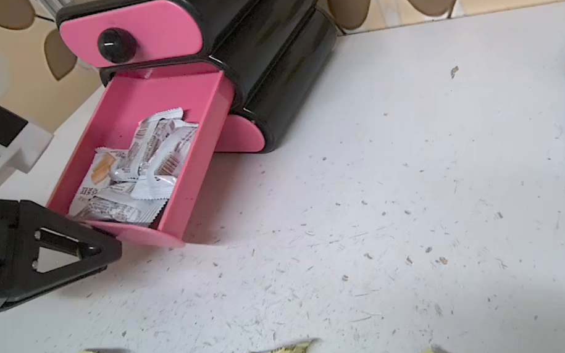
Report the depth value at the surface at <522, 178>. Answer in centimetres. 30.5
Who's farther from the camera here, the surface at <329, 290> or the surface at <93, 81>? surface at <93, 81>
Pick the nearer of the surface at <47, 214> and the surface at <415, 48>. surface at <47, 214>
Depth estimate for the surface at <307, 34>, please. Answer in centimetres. 50.9
